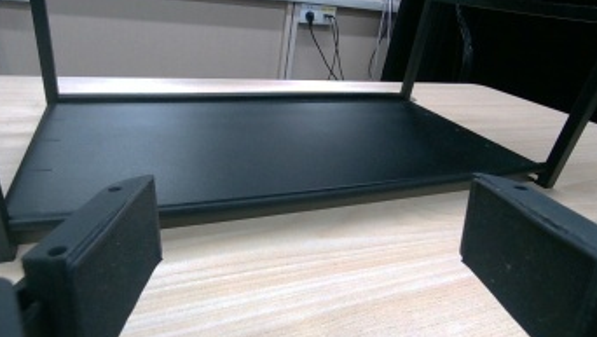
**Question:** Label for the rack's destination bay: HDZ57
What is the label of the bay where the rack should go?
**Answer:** HDZ57

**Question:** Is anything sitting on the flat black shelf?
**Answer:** No, it's empty

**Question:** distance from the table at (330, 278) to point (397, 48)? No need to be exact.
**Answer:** roughly 1297 mm

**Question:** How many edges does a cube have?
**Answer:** 12 edges

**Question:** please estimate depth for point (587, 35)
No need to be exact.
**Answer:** roughly 989 mm

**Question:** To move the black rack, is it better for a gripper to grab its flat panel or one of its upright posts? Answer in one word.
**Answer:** Post

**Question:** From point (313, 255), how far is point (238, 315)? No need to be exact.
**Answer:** roughly 63 mm

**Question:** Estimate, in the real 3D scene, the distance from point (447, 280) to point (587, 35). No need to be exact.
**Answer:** roughly 1080 mm

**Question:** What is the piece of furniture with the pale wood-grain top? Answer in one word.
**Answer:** Table

